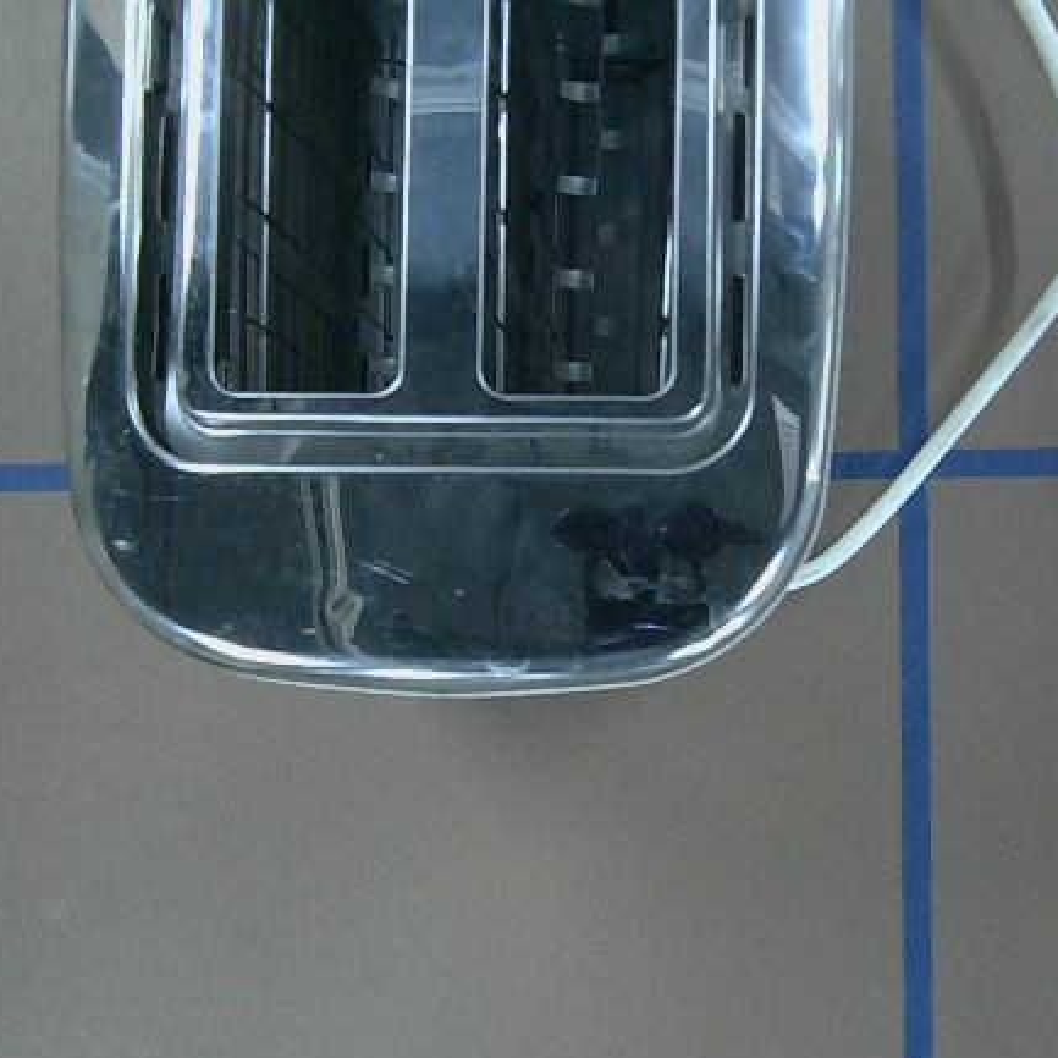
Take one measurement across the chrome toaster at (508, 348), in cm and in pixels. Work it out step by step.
Physical size: about 15.1 cm
Endpoints: (64, 348), (839, 348)
Size in the image = 839 - 64 = 775 px
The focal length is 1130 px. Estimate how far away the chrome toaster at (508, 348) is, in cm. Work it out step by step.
Distance = focal length * physical size / size in the image = 1130 * 15.1 / 775 = 22.0 cm
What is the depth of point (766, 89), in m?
0.218
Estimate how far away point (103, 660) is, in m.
0.410
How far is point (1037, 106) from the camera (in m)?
0.396
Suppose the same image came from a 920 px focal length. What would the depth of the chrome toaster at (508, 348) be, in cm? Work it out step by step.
Distance = focal length * physical size / size in the image = 920 * 15.1 / 775 = 17.9 cm
